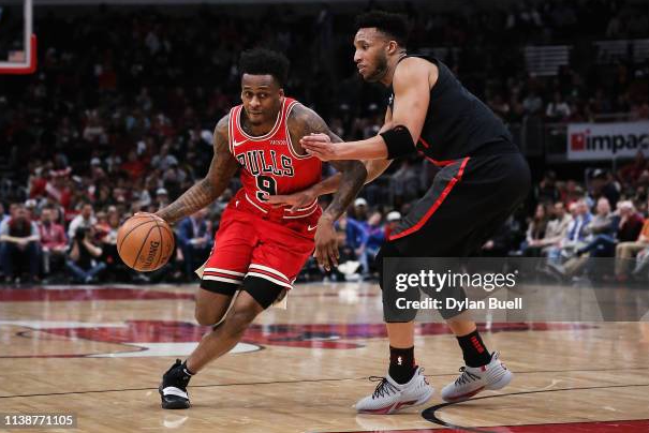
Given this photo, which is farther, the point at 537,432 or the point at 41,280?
the point at 41,280

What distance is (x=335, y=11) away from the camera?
2950 centimetres

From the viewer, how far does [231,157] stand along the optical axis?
601 cm

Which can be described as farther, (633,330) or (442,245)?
(633,330)

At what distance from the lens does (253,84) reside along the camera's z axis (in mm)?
5668

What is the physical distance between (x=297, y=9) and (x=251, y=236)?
2465cm

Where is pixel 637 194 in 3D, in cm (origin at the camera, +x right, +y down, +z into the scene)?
(511, -36, 1727)

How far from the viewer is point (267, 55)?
572 centimetres

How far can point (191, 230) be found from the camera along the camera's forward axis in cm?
1812

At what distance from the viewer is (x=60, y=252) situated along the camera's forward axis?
1762 centimetres

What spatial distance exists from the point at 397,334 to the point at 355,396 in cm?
66

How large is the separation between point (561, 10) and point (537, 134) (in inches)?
304

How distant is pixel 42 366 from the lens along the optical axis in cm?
705

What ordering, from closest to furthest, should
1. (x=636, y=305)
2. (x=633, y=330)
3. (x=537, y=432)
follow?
(x=537, y=432) → (x=633, y=330) → (x=636, y=305)

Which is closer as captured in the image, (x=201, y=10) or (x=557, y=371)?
(x=557, y=371)

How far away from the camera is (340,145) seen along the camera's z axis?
5.13 m

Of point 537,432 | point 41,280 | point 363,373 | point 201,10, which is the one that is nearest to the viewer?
point 537,432

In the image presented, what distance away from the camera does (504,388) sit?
6.18 meters

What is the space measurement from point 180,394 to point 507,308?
7.05 meters

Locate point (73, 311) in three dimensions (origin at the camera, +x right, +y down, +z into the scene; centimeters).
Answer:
(-286, 108, 1204)

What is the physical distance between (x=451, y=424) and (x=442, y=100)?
162 centimetres

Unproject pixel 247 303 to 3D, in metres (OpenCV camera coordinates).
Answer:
(-0.41, 0.47, 5.63)

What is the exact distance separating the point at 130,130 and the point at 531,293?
1290 cm
